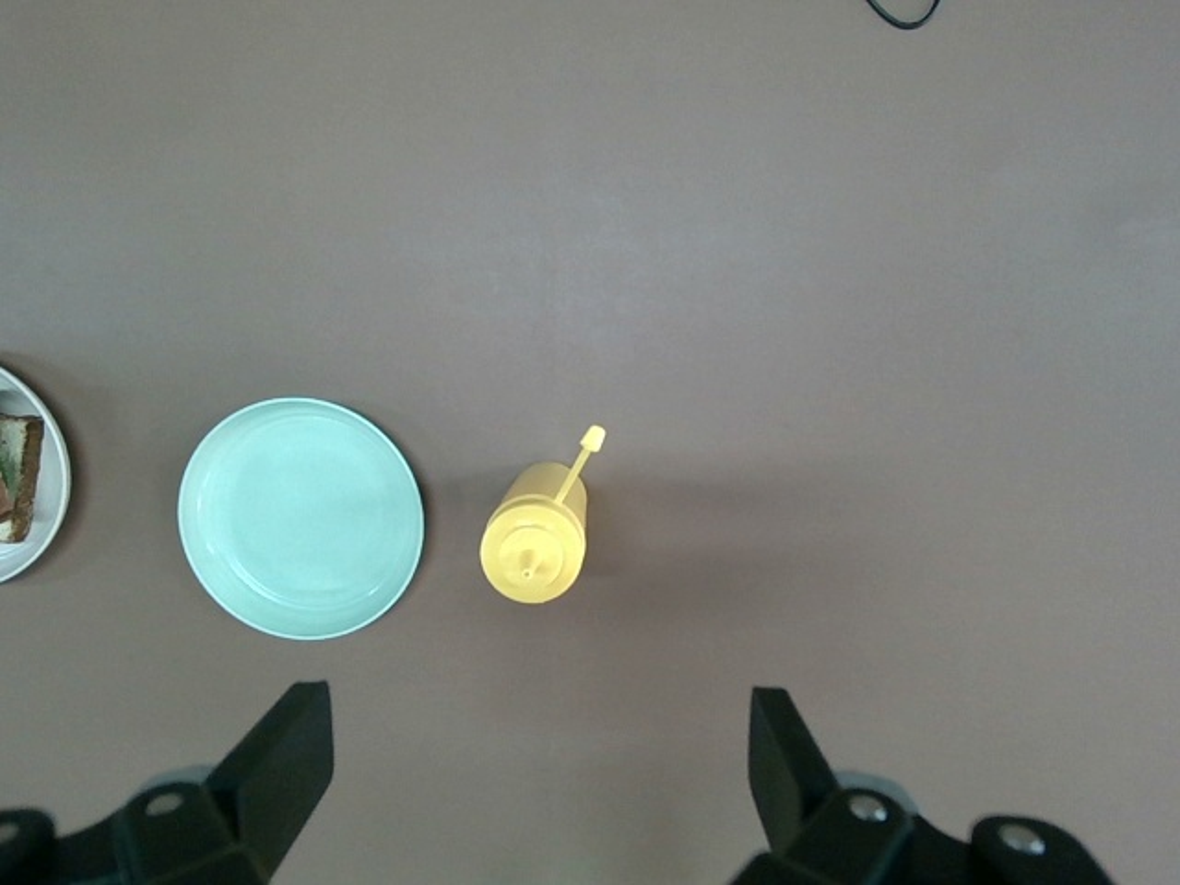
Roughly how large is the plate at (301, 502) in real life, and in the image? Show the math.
Physical size ≈ 19.6 cm
Opposite edges: (179, 519), (423, 519)
Apparent size = 423 − 179 = 244 px
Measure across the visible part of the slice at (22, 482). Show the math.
Physical size ≈ 10.4 cm
Opposite edges: (22, 417), (22, 541)
Apparent size = 541 − 417 = 124 px
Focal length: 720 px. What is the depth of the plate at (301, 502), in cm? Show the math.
Distance from the camera = focal length × physical size ÷ apparent size = 720 × 19.6 ÷ 244 = 57.8 cm
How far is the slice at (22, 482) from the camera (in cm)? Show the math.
Distance from the camera = focal length × physical size ÷ apparent size = 720 × 10.4 ÷ 124 = 60.4 cm
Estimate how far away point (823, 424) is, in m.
0.577
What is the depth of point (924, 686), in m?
0.604
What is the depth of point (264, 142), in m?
0.556
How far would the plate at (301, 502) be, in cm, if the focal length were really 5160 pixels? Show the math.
Distance from the camera = focal length × physical size ÷ apparent size = 5160 × 19.6 ÷ 244 = 414.5 cm
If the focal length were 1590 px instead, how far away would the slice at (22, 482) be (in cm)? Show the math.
Distance from the camera = focal length × physical size ÷ apparent size = 1590 × 10.4 ÷ 124 = 133.4 cm
